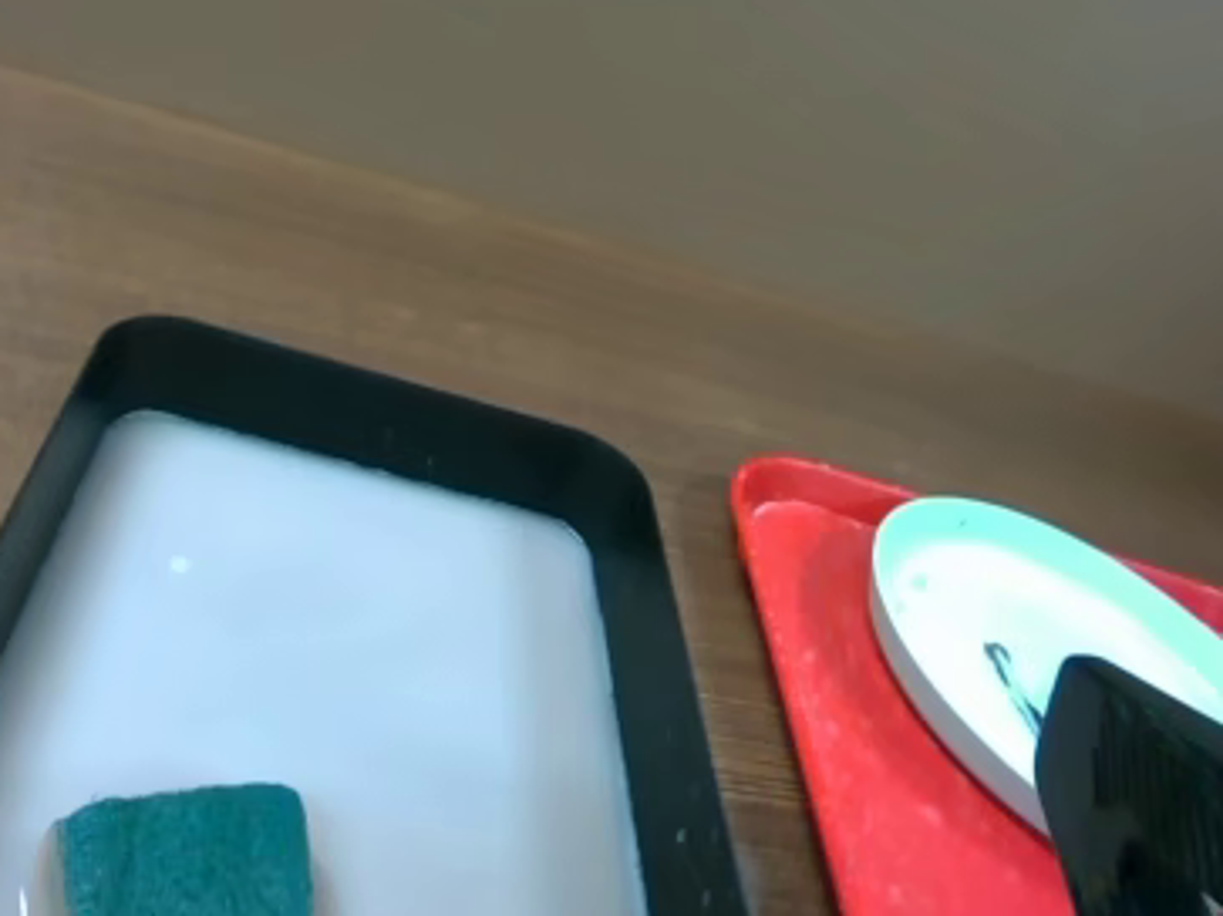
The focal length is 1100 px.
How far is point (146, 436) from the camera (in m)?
0.360
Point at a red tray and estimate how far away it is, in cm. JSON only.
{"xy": [918, 833], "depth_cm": 33.1}
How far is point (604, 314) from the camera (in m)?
0.559
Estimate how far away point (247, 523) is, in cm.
34.3
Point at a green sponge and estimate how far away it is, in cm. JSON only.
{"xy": [183, 863], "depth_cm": 21.2}
